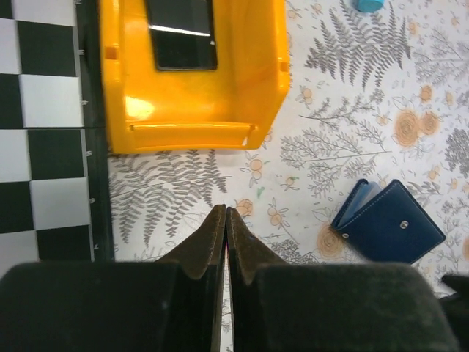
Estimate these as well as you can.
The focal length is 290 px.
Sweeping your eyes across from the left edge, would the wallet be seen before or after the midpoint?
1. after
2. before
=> 1
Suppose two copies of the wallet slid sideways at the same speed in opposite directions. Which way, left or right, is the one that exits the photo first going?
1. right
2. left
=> 1
